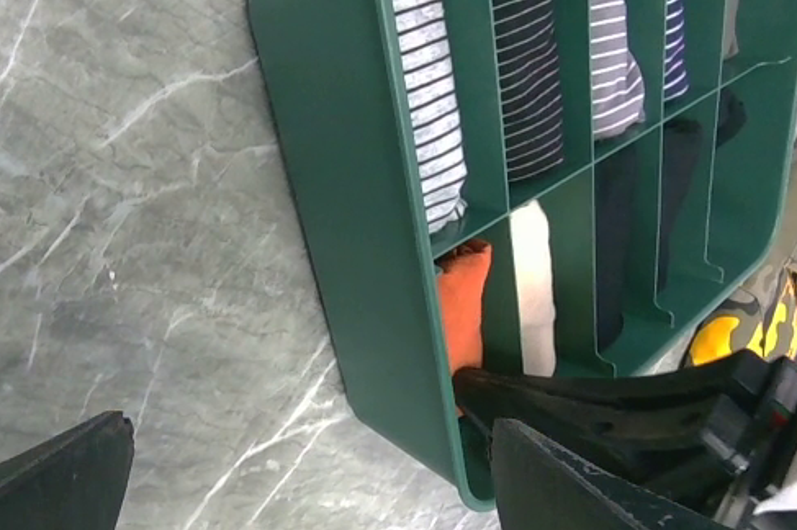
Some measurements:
**Question:** To get my fingers lined up with the orange cloth near (465, 267), which way and how far do I move sideways?
**Answer:** Right 2.1 inches

**Question:** Please estimate how far the orange cloth near (465, 267) lies ahead of the gripper tips along its pointing axis.
**Answer:** 3.9 inches

